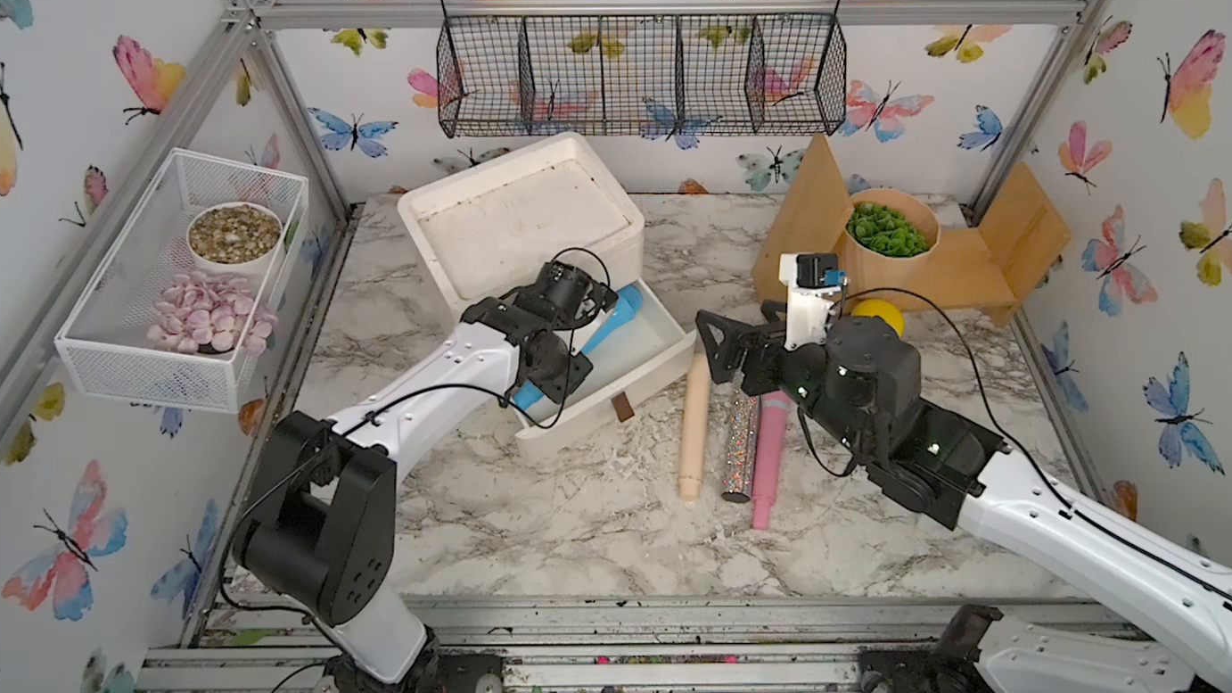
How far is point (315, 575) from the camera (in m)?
0.454
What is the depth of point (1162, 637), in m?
0.445
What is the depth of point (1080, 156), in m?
0.991
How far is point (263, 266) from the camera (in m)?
0.705
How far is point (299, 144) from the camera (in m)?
1.106
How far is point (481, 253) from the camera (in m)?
0.854
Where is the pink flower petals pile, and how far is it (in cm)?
(200, 312), 63.7 cm
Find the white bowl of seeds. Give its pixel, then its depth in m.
(225, 235), 0.735 m
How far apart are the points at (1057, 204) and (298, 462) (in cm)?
96.6
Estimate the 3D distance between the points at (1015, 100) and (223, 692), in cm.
136.8
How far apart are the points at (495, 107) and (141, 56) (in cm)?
43.4
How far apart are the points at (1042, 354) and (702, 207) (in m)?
0.610
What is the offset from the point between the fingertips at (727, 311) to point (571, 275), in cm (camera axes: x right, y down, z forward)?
-16.8, -4.0, -1.2
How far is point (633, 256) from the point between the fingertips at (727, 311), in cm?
19.1
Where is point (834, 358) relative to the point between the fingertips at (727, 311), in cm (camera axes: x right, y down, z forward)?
5.6, 2.6, -19.5
